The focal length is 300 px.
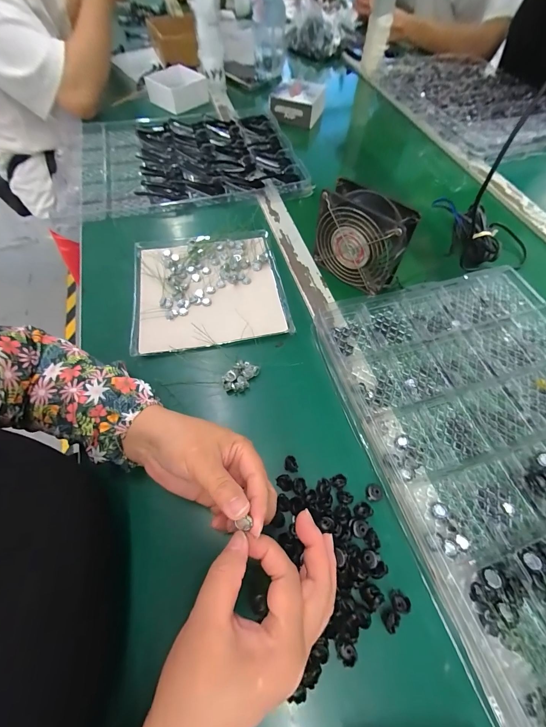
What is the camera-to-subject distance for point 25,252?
5.358ft

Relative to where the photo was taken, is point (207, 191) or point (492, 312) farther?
point (207, 191)

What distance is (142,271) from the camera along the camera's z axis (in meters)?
0.434

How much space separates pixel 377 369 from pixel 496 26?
1.329 m

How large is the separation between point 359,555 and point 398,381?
0.184m

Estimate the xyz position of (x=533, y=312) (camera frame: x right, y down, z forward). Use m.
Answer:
(0.349, -0.069, 0.403)

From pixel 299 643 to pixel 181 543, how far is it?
0.518ft

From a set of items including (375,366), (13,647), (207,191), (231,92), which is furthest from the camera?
(231,92)

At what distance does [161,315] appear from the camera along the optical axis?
0.396 meters

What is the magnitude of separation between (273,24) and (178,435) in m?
1.297

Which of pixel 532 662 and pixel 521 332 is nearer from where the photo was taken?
pixel 532 662

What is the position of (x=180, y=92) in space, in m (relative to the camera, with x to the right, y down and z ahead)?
(-0.223, -0.650, 0.719)

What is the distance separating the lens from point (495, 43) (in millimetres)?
967

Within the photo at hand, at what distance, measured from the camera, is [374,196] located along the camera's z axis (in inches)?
14.66

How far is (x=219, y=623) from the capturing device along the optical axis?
16.1cm

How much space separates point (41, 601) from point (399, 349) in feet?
1.366

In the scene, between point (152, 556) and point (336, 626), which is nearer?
point (336, 626)

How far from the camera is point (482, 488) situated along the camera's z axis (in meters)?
0.295

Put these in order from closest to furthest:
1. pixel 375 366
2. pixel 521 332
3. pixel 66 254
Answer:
pixel 375 366, pixel 521 332, pixel 66 254

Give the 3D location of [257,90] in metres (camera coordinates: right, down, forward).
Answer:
(-0.045, -0.786, 0.863)

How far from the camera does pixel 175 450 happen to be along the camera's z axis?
223 millimetres

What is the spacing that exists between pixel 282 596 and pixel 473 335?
37.2cm

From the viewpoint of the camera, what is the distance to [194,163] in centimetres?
59.2
